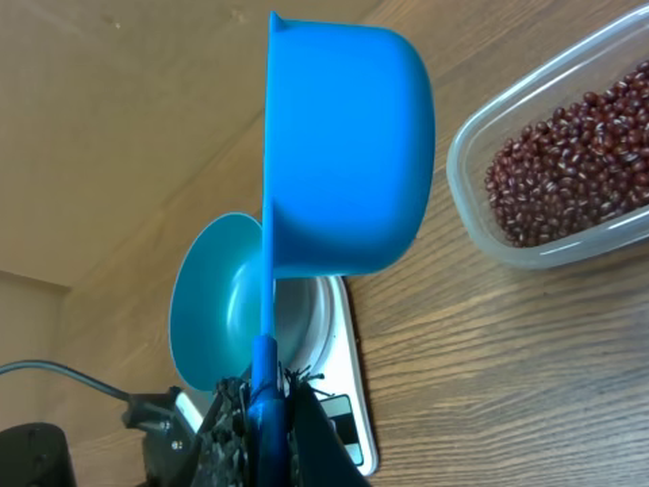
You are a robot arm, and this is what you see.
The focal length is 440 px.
- distant one of pixel (372, 104), pixel (154, 75): pixel (154, 75)
- distant one of pixel (83, 49), pixel (557, 365): pixel (83, 49)
- distant one of pixel (536, 342), pixel (62, 61): pixel (62, 61)
- depth to pixel (533, 176): 291 millimetres
- straight-line distance pixel (372, 104) to pixel (83, 49): 543 millimetres
- pixel (533, 176) / pixel (536, 342) distance: 111 millimetres
